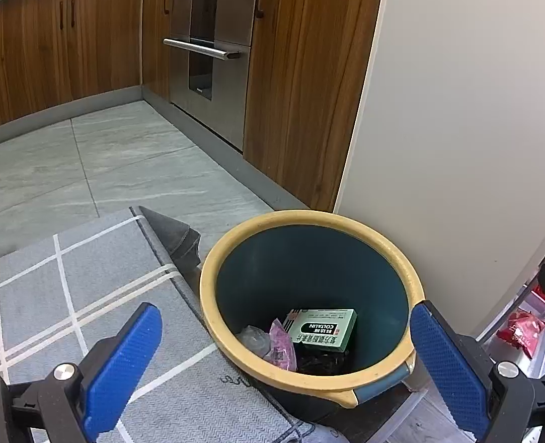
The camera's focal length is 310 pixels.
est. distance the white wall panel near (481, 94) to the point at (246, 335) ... 16.5 inches.
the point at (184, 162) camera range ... 41.1 inches.
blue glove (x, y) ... Can't see any blue glove.
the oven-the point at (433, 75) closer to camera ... The point at (433, 75).
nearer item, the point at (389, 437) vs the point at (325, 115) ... The point at (389, 437).
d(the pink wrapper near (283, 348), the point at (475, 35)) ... 18.6 inches.
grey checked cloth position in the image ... (39, 305)
